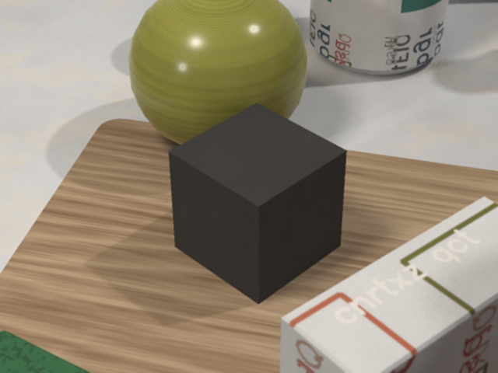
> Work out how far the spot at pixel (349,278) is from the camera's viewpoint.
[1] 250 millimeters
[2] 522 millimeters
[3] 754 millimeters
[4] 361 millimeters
[1] 250 millimeters
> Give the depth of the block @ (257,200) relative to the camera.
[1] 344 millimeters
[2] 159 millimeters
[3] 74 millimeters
[1] 344 millimeters
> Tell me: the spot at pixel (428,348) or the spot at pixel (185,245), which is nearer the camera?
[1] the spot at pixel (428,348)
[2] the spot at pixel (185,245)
[1] the spot at pixel (428,348)
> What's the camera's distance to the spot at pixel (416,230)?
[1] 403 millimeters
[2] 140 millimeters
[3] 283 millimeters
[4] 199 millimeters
[1] 403 millimeters
